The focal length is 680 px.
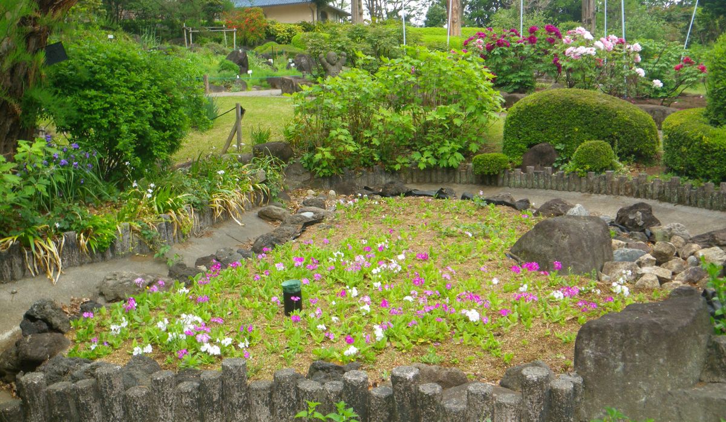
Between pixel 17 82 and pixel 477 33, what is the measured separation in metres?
11.7

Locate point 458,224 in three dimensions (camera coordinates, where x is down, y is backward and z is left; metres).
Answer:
(0.15, -7.44, -1.06)

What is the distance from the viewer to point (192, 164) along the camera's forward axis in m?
8.39

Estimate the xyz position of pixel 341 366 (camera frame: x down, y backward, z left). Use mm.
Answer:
(916, -3982, 127)

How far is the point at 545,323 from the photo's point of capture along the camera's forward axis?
477cm

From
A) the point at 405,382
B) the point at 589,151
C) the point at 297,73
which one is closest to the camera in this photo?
the point at 405,382

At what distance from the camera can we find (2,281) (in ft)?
18.5

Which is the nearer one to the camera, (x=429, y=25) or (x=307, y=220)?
(x=307, y=220)

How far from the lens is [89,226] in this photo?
6.13 meters

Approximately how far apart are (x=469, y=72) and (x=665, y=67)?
690cm

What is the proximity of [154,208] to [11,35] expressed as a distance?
2.03 meters

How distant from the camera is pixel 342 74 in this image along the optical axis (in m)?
10.5

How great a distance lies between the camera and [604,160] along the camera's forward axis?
9.48 meters

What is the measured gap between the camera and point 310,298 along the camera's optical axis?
5.28 m

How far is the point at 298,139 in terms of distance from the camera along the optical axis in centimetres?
1041

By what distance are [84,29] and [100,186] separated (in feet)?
9.19

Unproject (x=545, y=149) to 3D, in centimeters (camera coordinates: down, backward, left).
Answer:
(-93, -1020, -275)

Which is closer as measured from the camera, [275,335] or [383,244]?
[275,335]

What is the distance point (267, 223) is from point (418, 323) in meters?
3.97

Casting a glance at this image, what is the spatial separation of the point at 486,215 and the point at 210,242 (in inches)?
126

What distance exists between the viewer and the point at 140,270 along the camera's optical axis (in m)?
6.27

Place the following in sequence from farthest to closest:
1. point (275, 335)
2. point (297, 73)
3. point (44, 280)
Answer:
point (297, 73) > point (44, 280) > point (275, 335)

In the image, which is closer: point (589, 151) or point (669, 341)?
point (669, 341)
